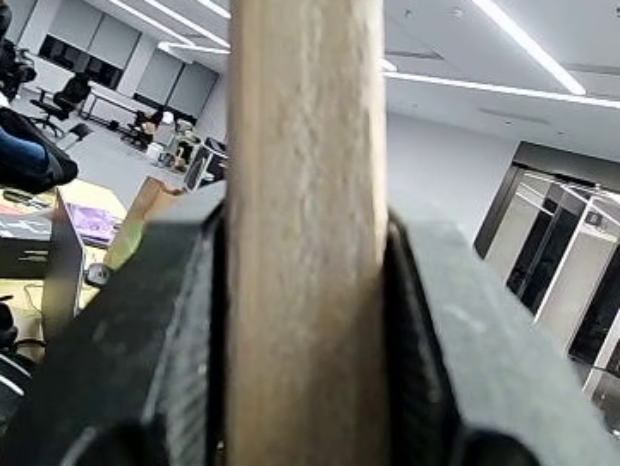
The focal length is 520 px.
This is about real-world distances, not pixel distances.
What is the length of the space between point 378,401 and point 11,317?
890 mm

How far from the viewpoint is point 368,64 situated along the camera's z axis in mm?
78

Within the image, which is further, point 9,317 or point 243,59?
point 9,317

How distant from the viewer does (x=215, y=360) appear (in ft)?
0.239

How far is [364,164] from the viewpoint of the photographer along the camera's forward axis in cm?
7.5

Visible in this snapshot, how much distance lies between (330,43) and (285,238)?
31 millimetres

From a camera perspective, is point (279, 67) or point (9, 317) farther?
point (9, 317)

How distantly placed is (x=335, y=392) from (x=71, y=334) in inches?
1.37

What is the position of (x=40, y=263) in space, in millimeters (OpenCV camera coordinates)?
(-579, 65, 1126)

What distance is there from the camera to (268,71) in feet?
0.249

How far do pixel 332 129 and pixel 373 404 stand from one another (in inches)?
1.53

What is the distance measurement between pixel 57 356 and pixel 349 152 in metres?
0.045

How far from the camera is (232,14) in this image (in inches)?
3.08

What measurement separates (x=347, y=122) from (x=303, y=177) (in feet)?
0.036

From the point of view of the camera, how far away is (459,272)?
0.069 m

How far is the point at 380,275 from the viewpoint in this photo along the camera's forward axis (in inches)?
2.91

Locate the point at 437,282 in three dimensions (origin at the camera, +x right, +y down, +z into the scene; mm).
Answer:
(16, 6, 66)

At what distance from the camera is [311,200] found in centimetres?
7.4

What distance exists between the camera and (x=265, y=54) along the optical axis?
7.6cm

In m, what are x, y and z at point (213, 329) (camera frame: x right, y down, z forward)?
(-0.013, 0.013, 0.072)
